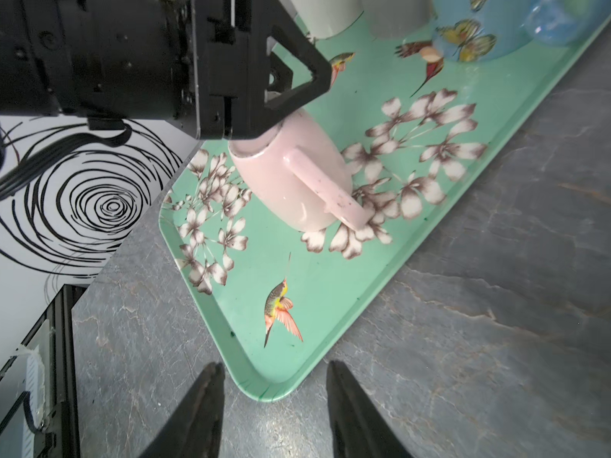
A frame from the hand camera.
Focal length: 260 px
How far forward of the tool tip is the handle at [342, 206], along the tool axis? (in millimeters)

About 113 mm, forward only.

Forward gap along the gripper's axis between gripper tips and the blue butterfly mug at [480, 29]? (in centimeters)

17 cm more.

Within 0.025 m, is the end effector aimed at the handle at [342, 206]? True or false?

False

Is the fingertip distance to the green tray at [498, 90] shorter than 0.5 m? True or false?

True

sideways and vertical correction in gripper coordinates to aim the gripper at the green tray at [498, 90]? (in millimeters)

Shift 179 mm right and 87 mm up.

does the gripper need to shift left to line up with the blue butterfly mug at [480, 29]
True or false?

False

